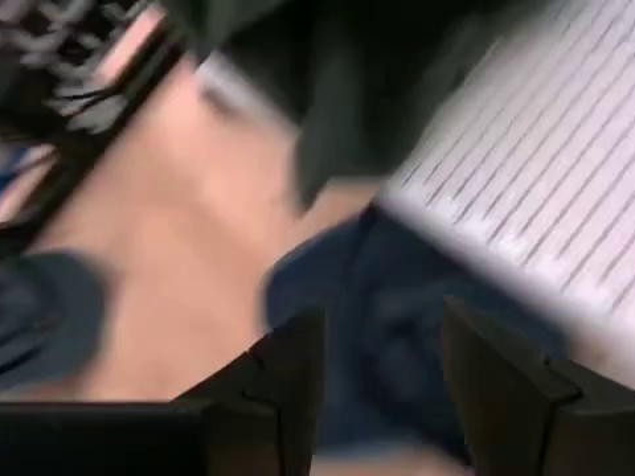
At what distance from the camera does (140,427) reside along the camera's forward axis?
35 millimetres

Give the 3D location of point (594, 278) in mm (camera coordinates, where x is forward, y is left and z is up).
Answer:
(144, -98, -14)

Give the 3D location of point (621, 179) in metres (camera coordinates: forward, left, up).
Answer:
(0.152, -0.114, 0.022)

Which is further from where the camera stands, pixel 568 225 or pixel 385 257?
pixel 385 257

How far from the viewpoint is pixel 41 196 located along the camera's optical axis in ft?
2.017

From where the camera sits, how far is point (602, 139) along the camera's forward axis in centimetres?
16.1

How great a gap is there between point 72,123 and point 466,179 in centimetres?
56.7

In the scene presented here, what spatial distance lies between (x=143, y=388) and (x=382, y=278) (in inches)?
10.47

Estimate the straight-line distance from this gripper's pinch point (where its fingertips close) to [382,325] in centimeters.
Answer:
21.0

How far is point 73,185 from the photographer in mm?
608

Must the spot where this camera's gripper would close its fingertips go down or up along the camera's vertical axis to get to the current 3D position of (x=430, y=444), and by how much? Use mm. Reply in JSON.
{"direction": "down", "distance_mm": 115}

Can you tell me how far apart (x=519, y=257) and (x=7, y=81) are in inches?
22.94

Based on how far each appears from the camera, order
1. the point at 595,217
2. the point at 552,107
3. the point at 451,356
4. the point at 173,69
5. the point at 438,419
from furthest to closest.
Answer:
the point at 173,69
the point at 438,419
the point at 552,107
the point at 595,217
the point at 451,356

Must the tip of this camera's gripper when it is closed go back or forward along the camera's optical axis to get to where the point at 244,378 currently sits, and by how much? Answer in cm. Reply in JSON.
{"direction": "back", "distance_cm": 4.5}

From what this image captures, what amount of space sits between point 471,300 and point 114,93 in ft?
1.866

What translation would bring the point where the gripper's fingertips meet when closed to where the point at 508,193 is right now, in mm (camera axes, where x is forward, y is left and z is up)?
(62, -63, 37)

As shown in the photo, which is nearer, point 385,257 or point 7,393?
point 385,257

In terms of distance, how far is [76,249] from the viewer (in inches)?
22.20

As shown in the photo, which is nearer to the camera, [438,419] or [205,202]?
[438,419]

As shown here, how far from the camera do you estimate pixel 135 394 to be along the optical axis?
422mm

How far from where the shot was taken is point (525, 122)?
17.9cm

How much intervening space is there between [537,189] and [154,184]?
1.530 feet

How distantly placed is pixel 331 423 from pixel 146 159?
0.417 meters

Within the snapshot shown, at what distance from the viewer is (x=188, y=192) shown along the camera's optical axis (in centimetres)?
49.2

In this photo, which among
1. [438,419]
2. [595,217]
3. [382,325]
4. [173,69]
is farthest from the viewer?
[173,69]

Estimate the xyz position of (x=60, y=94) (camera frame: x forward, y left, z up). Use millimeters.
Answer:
(570, 336, 188)

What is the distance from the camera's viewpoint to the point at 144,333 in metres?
0.446
